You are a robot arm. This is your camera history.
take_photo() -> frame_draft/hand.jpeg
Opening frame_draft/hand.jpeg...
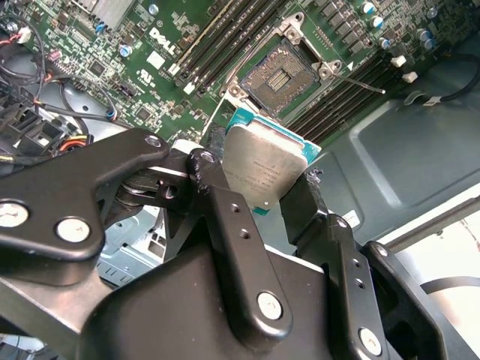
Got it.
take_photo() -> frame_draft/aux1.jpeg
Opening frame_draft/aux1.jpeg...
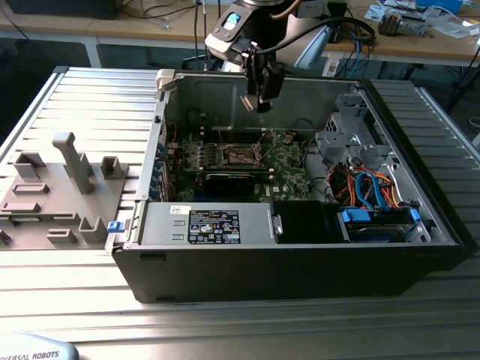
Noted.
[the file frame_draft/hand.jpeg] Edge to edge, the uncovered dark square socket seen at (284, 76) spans fifty-seven millimetres.
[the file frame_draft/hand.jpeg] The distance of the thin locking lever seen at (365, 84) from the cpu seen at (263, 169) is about one hundred ninety-eight millimetres.
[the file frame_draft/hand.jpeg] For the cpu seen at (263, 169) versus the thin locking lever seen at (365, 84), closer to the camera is the cpu.
